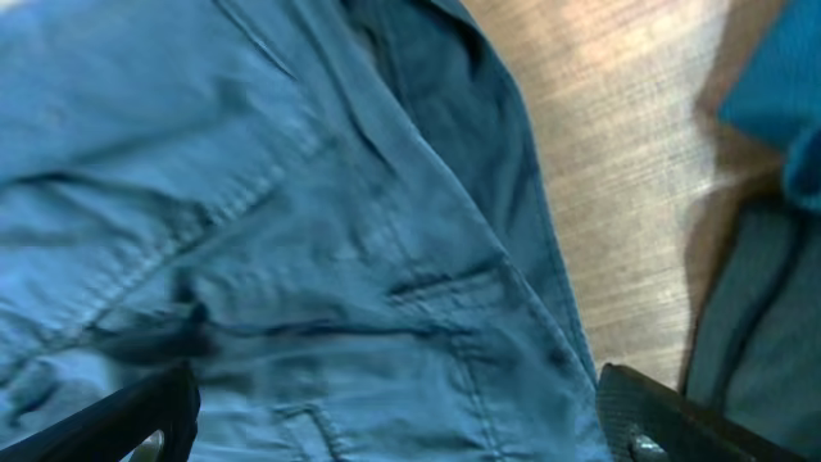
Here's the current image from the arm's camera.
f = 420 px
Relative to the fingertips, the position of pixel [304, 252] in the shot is higher.
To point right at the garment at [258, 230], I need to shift 5.5 cm left and 0.7 cm up.
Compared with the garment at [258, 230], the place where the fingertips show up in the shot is lower.
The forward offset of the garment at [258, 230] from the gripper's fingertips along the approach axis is 6.8 cm.
